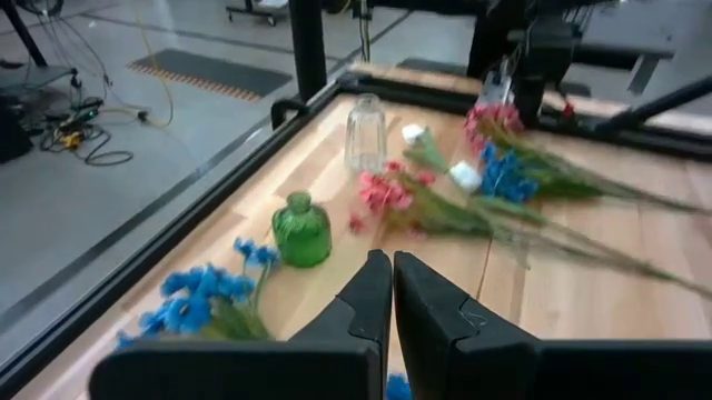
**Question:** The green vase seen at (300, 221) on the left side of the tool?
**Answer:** Yep.

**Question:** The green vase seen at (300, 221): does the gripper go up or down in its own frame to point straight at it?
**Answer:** Down.

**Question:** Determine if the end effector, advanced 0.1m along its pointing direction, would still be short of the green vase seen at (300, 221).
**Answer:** Yep.

